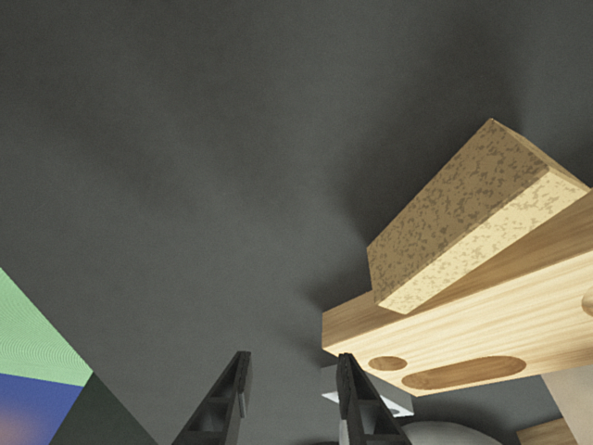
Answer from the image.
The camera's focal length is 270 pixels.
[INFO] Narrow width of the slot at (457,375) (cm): 3.1
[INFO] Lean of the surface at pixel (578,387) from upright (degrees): 0
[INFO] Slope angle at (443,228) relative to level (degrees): 90
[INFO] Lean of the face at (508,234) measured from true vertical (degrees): 90
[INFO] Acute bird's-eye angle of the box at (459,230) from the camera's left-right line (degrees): 66
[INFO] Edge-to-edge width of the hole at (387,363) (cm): 2.1
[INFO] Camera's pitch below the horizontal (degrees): 48
